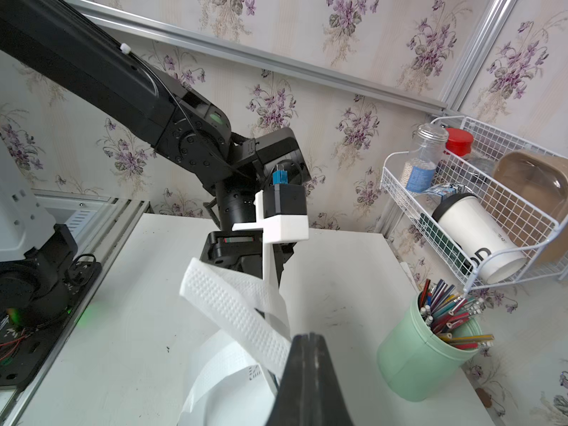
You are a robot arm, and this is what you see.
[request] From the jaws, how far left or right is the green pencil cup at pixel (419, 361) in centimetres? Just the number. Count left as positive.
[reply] -17.7
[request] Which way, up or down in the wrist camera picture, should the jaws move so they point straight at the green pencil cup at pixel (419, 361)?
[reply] down
